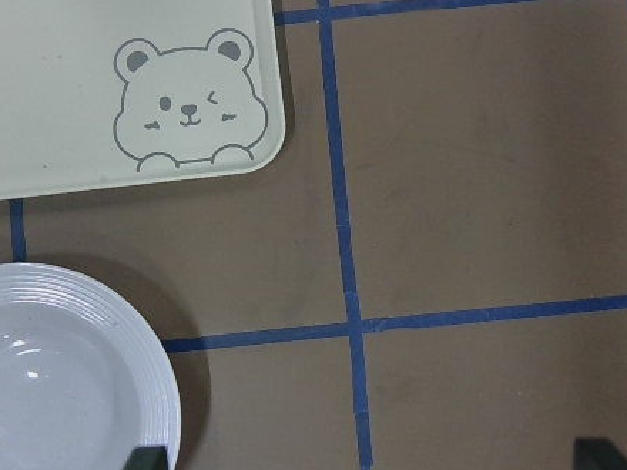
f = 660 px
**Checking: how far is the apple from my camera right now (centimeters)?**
Apple not found

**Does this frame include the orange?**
No

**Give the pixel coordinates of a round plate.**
column 9, row 402

